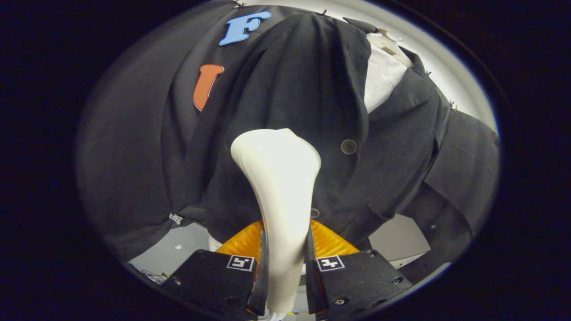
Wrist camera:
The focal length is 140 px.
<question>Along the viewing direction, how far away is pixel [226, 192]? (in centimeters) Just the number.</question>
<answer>19.4</answer>
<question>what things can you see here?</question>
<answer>there's a dark buttoned garment, a white handheld object in the gripper, and a blue and an orange letter on dark fabric.</answer>
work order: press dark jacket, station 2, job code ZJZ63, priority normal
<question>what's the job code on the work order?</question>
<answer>ZJZ63</answer>
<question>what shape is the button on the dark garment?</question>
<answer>round</answer>
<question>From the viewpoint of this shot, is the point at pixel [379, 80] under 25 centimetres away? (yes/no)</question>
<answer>Yes.</answer>
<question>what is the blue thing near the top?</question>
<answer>it's a blue letter f.</answer>
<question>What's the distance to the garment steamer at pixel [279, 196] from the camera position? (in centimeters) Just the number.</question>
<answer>11.9</answer>
